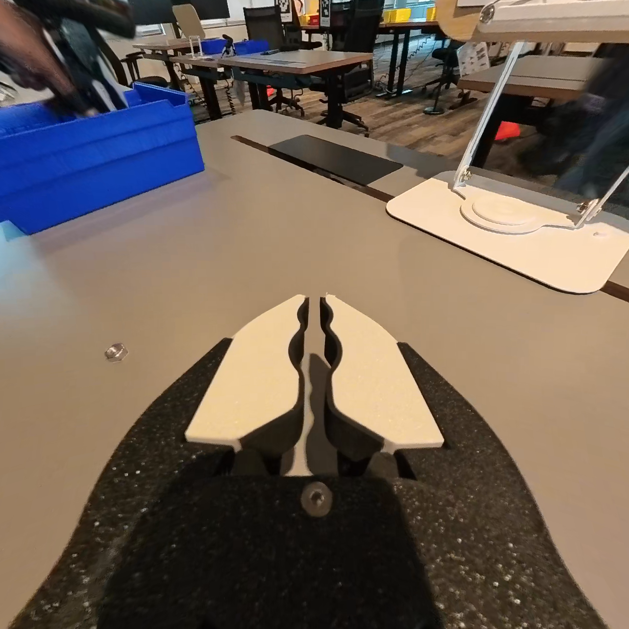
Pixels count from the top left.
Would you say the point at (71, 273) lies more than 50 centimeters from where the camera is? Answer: No.
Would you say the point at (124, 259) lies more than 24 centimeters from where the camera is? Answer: Yes.
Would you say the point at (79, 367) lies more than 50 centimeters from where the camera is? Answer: No.
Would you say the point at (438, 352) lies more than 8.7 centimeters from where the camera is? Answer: Yes.
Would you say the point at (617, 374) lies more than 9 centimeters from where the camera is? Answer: Yes.
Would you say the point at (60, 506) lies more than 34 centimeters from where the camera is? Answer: No.
